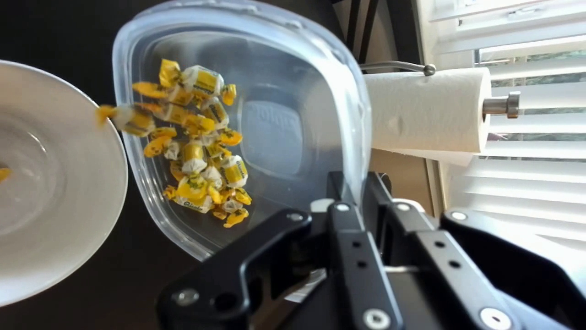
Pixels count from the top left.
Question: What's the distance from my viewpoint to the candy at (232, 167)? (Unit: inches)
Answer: 7.6 in or so.

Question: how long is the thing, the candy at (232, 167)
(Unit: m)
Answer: Best guess, 0.019 m.

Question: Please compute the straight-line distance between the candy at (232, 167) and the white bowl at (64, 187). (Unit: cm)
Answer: I get 21.0 cm.

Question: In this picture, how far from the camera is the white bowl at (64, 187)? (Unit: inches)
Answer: Roughly 12.1 in.

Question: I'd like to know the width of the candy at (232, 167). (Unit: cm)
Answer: It's about 1.4 cm across.

